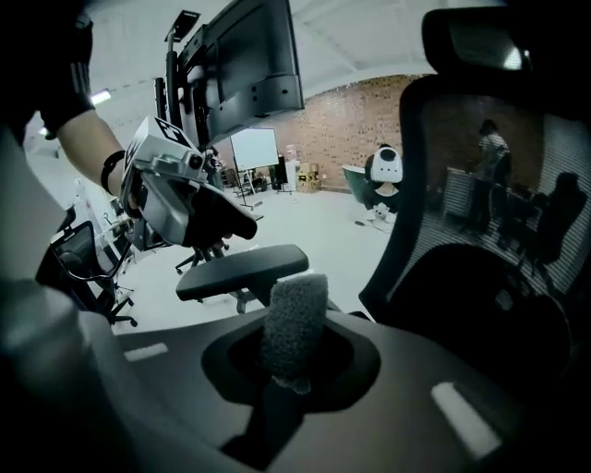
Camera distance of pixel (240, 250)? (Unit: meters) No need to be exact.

1.62 m

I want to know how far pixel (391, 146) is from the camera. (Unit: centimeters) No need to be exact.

209 cm

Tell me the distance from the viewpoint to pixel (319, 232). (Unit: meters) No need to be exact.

1.80 m

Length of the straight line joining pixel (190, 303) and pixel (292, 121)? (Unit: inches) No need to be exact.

178 in

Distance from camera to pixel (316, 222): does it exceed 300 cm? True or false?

False

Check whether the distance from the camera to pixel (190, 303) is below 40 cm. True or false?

False

